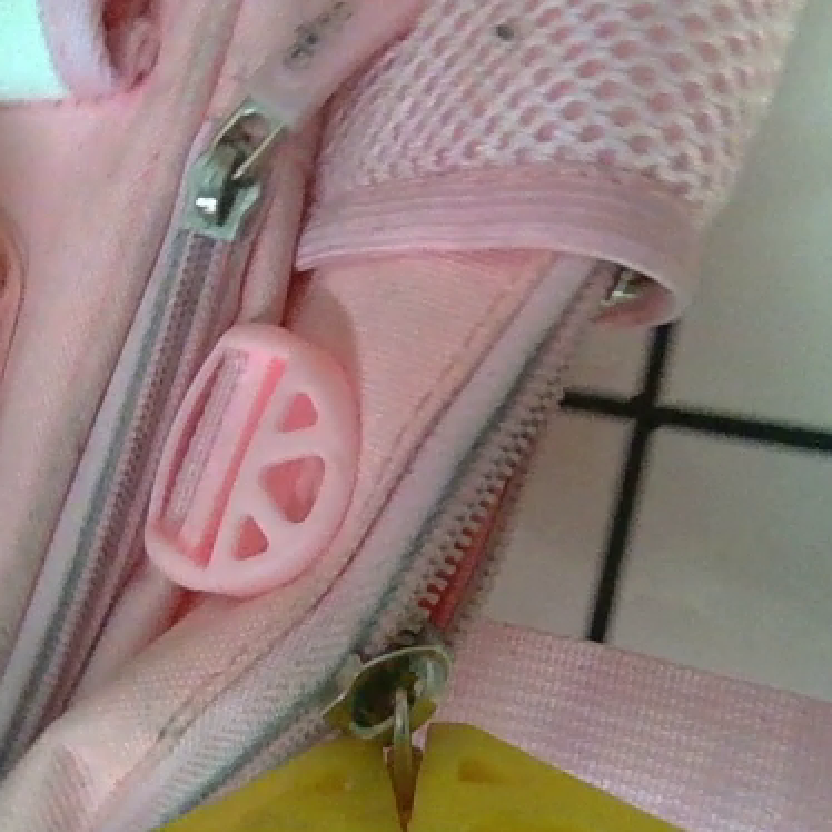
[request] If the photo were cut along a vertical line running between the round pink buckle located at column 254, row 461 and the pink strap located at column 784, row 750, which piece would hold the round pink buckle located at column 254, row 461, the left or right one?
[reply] left
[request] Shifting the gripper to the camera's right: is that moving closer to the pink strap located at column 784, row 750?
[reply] yes
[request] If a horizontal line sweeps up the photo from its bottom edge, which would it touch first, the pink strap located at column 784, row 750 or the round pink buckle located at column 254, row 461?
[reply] the pink strap
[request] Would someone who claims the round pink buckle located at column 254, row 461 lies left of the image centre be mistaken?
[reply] no
